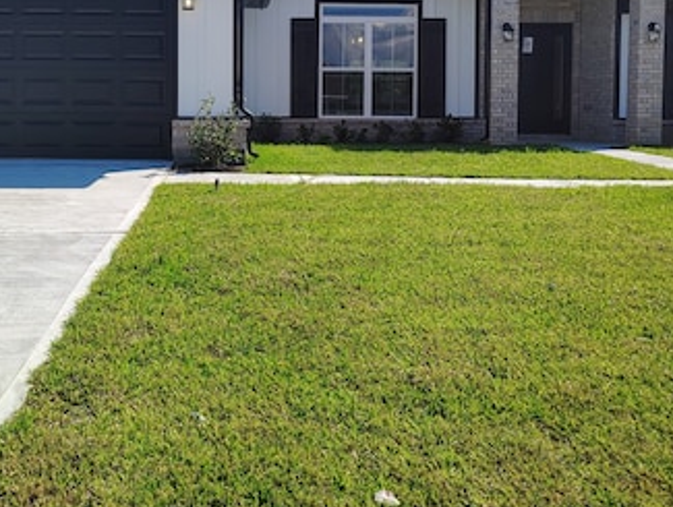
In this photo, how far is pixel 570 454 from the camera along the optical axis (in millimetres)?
3097

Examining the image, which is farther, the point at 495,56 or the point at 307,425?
the point at 495,56

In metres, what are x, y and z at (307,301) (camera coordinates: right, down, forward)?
(-0.18, 0.28, 4.69)

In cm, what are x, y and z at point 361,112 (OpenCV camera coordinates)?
(48, -281, 1525)

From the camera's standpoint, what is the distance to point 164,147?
11091 mm

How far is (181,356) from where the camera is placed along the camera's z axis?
3816mm

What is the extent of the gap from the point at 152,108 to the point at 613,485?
922cm

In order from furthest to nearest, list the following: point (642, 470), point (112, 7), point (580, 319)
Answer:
point (112, 7), point (580, 319), point (642, 470)

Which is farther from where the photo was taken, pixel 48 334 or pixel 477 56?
pixel 477 56

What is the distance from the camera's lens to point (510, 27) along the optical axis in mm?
14179

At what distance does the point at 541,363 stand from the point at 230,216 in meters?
3.60

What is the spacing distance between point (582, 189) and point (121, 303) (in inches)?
237

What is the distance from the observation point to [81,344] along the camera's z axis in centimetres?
393

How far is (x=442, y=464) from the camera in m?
2.98

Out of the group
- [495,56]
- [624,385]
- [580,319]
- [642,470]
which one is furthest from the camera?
[495,56]

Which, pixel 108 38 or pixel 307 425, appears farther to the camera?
pixel 108 38

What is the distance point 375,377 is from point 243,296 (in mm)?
1297

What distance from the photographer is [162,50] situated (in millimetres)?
10714

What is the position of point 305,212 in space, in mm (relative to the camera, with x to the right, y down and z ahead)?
(-296, -390, 7147)

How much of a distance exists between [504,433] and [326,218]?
390cm

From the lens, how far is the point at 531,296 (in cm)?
492

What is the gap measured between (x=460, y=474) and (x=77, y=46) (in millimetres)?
9494

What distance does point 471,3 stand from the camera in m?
15.1
